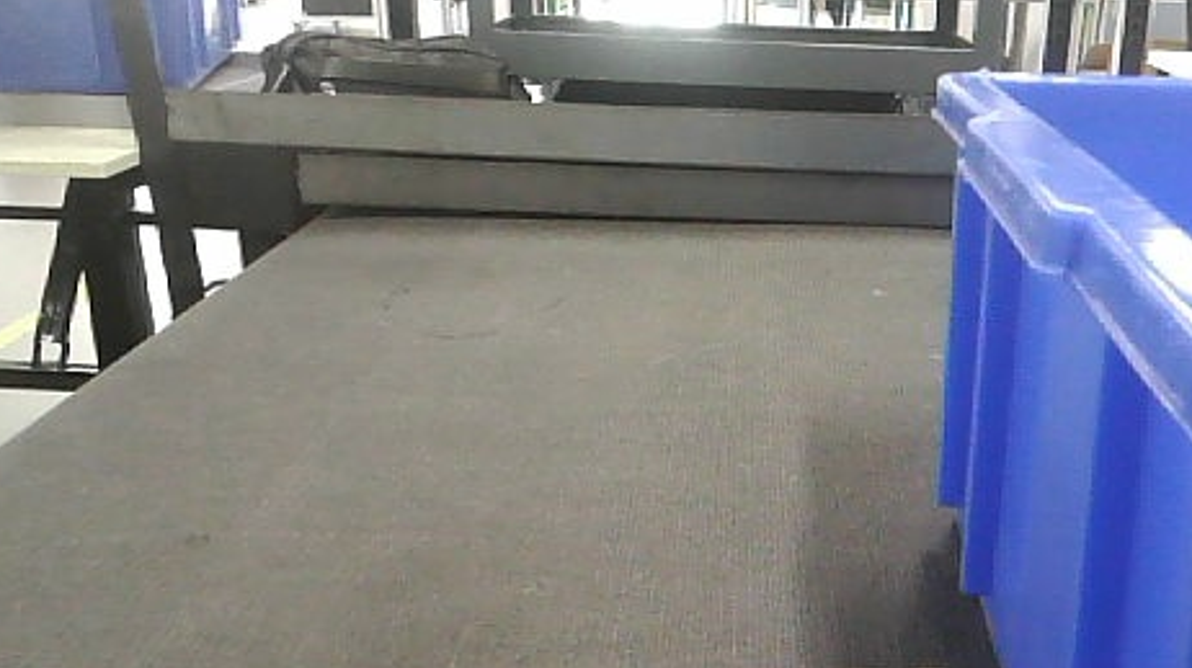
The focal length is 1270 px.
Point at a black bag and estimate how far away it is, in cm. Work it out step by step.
Pixel: (305, 60)
Edge pixels: (261, 60), (506, 68)
Apparent size = √((506 - 261)² + (68 - 60)²) = 245 px
Real size ≈ 24.4 cm
Distance from the camera = focal length · real size / apparent size = 1270 · 24.4 / 245 = 126.5 cm
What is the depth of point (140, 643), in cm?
41.9
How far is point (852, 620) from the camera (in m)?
0.442
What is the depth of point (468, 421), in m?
0.604
